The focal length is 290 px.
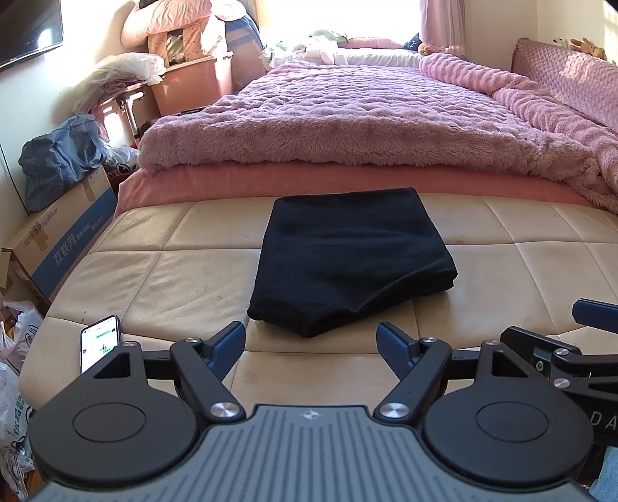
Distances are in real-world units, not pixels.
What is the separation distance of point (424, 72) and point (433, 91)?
722mm

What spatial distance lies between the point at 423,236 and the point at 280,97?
0.83 meters

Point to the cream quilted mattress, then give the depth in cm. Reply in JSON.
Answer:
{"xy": [154, 278], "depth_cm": 37.8}

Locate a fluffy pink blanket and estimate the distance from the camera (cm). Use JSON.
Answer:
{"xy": [367, 115], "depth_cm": 53.5}

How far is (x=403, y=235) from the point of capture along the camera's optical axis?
0.35 meters

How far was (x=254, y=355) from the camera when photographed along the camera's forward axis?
28.2 centimetres

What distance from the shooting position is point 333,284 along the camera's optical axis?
305mm

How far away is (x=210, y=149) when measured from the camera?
540mm

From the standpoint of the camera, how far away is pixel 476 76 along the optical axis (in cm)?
112.4

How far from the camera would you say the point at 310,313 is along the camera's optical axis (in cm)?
27.4

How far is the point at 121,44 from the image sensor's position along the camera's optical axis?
1.17 meters

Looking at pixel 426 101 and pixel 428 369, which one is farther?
pixel 426 101

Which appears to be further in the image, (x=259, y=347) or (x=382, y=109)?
(x=382, y=109)

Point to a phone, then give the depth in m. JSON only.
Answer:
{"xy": [99, 341], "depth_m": 0.283}

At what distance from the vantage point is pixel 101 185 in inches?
41.34

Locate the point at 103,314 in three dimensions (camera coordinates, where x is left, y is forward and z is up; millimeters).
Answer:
(303, 330, -85)

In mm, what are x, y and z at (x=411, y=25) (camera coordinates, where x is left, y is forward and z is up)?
(-823, 1740, 1928)

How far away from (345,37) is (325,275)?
242.6cm

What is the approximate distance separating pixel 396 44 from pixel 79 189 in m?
2.47

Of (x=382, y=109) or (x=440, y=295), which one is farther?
(x=382, y=109)
